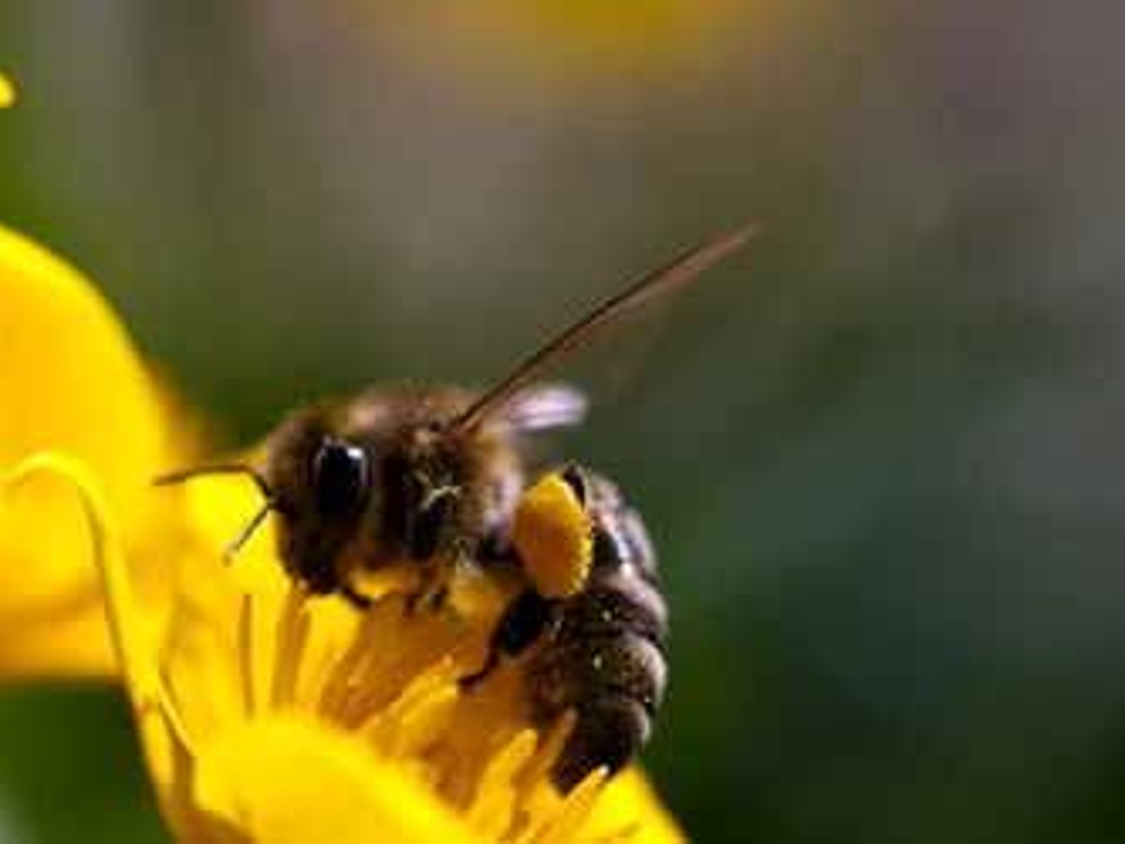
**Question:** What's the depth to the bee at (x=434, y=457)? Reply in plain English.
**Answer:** The bee at (x=434, y=457) is at a depth of 79 millimetres.

